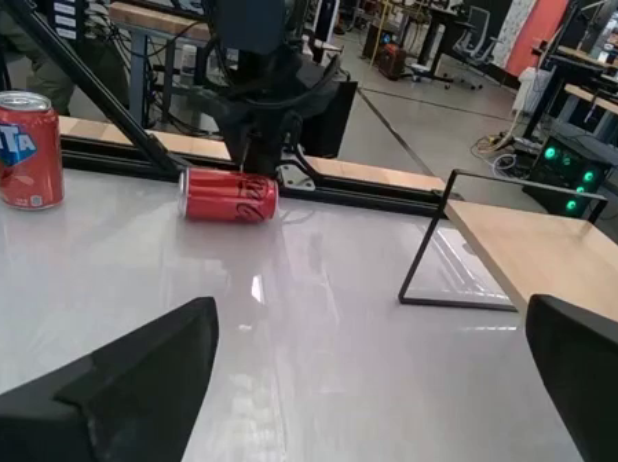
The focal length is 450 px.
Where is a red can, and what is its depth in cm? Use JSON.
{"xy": [21, 114], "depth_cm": 46.1}
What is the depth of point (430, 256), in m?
0.669
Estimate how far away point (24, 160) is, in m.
0.482
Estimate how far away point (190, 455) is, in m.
0.330
